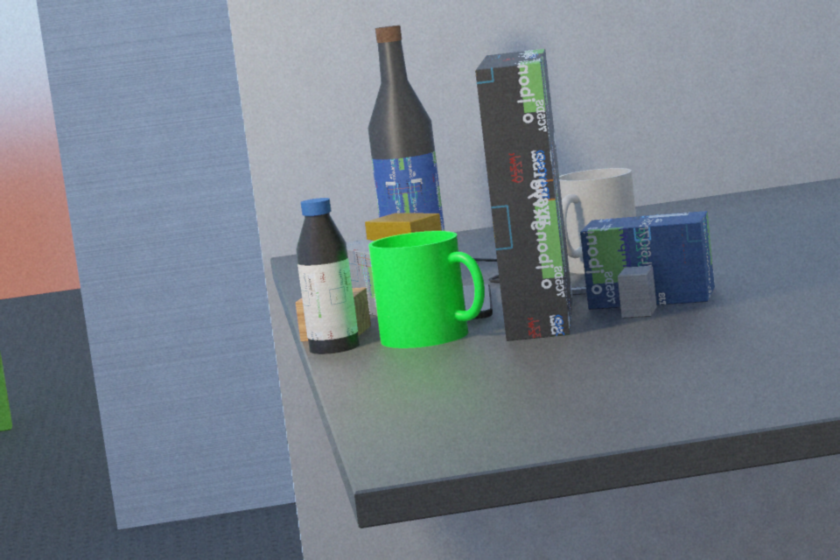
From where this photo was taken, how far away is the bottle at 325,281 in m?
Estimated at 1.97 m.
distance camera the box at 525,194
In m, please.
Estimated at 1.91 m.
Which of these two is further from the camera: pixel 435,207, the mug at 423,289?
Pixel 435,207 is deeper.
